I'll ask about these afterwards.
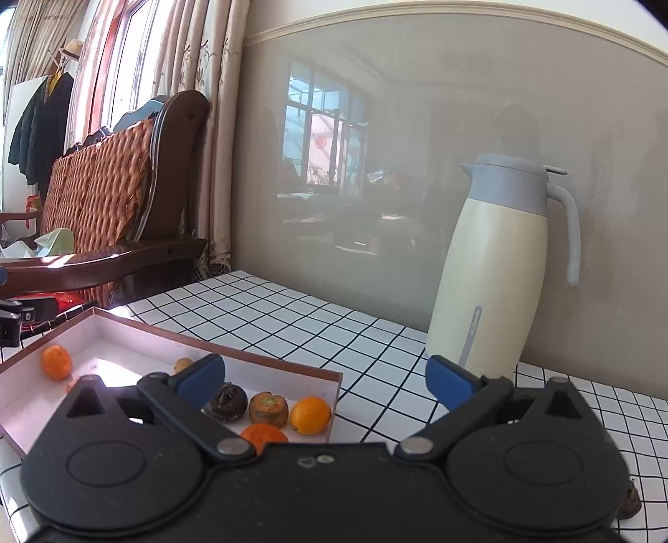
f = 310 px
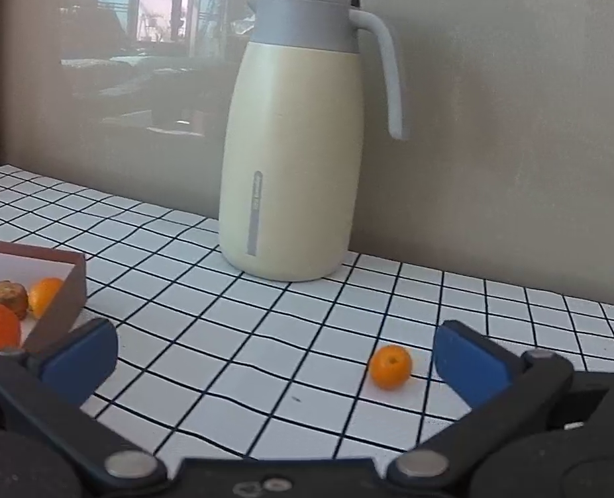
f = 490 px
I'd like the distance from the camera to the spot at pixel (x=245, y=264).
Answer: 47.1 cm.
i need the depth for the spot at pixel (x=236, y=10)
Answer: 53.0 cm.
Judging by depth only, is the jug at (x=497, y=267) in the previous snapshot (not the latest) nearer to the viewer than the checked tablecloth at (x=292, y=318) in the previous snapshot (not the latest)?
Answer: Yep.
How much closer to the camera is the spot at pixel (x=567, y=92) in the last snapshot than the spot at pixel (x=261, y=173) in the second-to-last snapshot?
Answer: 17.1 cm.
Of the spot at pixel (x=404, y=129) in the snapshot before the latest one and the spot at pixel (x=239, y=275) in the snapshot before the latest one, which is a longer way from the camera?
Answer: The spot at pixel (x=239, y=275) in the snapshot before the latest one.
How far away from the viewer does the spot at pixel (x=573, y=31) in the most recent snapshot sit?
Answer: 42.8 cm.
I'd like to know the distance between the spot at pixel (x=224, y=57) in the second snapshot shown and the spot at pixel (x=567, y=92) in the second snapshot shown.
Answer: 39.7 cm.
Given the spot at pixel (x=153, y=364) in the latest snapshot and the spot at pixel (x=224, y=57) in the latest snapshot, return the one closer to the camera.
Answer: The spot at pixel (x=153, y=364) in the latest snapshot.
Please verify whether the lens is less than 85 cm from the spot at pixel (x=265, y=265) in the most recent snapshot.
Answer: Yep.
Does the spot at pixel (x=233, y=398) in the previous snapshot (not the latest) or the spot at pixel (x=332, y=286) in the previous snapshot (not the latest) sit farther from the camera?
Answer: The spot at pixel (x=332, y=286) in the previous snapshot (not the latest).
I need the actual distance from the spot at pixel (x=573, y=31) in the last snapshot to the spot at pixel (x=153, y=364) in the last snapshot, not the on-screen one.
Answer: 50.6 cm.
